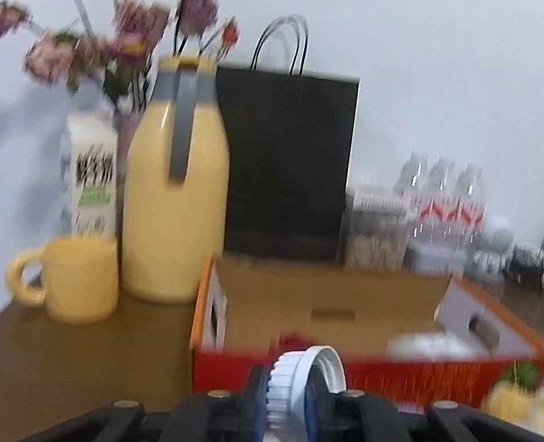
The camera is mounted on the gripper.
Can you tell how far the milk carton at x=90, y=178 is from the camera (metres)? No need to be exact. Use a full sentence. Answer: The milk carton at x=90, y=178 is at a depth of 0.58 m.
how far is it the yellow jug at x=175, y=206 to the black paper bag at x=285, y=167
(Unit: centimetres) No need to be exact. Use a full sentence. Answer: As the crow flies, the yellow jug at x=175, y=206 to the black paper bag at x=285, y=167 is 22 cm.
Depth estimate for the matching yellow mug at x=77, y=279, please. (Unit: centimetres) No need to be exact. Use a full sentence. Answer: Measured from the camera, the matching yellow mug at x=77, y=279 is 44 cm away.
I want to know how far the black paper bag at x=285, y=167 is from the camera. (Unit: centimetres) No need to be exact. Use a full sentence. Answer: The z-distance from the camera to the black paper bag at x=285, y=167 is 67 cm.
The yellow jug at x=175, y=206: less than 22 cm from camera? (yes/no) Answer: no
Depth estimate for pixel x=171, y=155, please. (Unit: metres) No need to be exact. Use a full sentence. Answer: Looking through the camera, pixel x=171, y=155 is about 0.48 m away.
